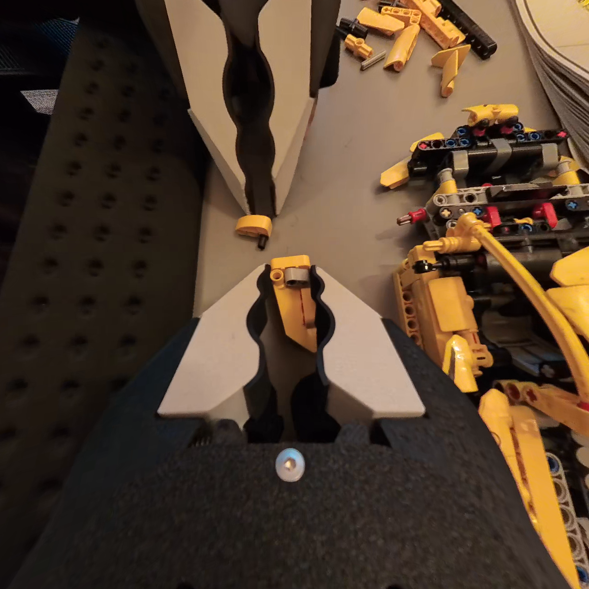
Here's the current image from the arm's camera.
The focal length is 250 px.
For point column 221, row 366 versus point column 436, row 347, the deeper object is point column 436, row 347.
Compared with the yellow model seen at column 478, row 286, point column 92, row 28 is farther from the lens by 7.0 cm.
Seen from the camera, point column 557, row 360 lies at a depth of 9.4 cm.
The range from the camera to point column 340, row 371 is 7.3 cm.
